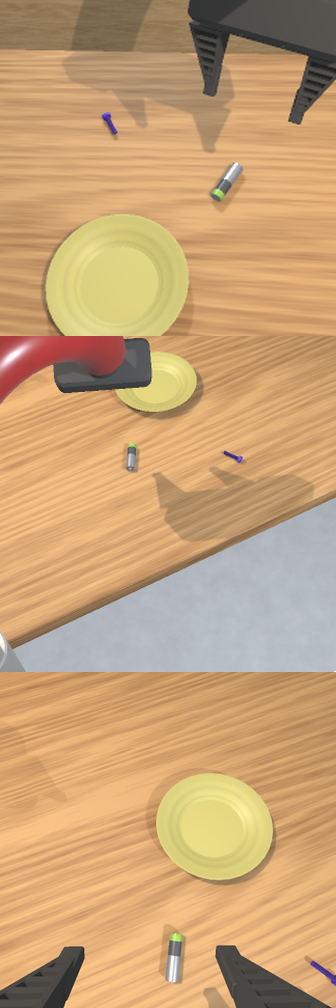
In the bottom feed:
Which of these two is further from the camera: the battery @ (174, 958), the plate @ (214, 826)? The plate.
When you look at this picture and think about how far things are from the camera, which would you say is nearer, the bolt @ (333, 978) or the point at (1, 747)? The bolt @ (333, 978).
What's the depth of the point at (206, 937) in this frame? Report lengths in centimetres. Approximately 29.4 centimetres.
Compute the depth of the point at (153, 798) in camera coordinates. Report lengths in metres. Approximately 0.358 metres.
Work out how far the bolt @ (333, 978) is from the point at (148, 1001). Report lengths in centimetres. Approximately 20.5 centimetres.
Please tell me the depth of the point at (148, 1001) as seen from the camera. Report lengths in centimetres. Approximately 26.7 centimetres.
